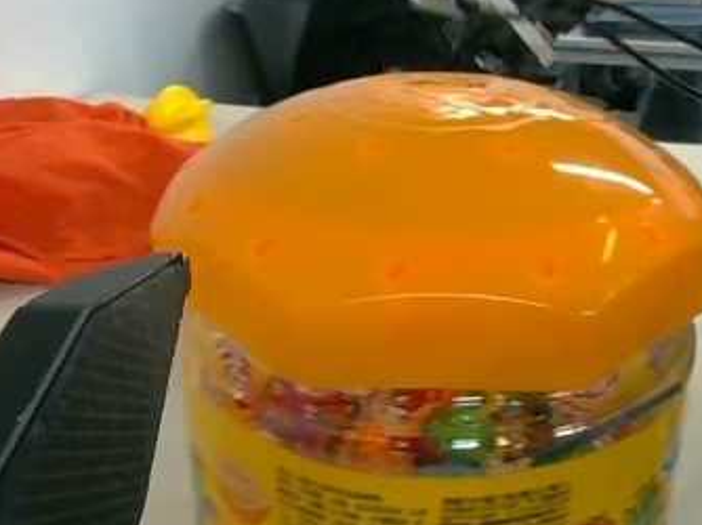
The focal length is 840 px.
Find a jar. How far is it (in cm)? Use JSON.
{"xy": [457, 274], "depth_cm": 14.2}
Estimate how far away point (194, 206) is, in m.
0.172
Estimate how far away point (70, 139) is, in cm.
66.4
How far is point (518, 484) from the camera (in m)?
0.157
